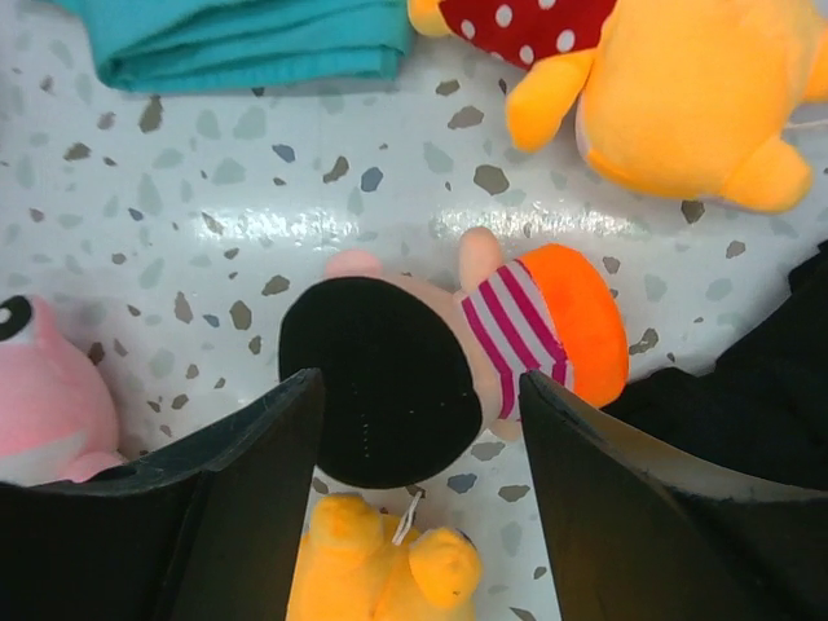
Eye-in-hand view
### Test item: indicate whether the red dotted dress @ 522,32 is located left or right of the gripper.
right

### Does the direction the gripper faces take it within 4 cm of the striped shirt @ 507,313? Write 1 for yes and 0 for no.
0

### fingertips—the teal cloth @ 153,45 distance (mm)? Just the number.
256

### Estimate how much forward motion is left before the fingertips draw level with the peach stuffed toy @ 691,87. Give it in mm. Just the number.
120

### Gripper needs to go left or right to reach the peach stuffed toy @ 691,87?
right

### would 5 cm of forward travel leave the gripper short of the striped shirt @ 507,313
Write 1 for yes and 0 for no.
1

